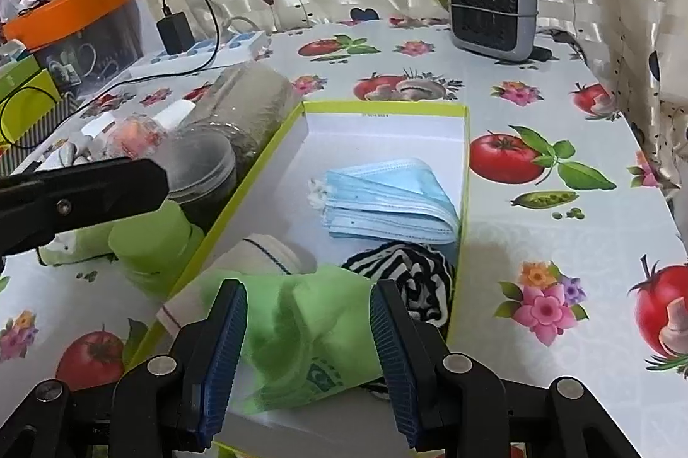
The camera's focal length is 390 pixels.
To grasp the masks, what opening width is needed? roughly 0.088 meters
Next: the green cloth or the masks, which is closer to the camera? the green cloth
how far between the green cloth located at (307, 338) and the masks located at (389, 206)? roughly 0.093 meters
